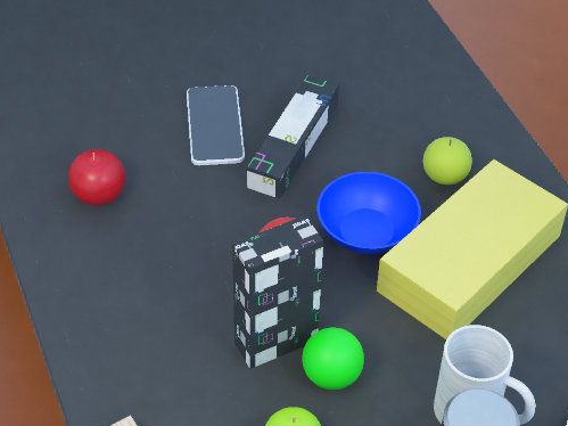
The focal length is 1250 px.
point (562, 351) to point (508, 415) depth separation: 0.19 m
point (92, 152) depth (from camera): 1.52 m
closer: point (298, 194) or point (494, 384): point (494, 384)
the ball at pixel (332, 358) distance to camera: 1.32 m
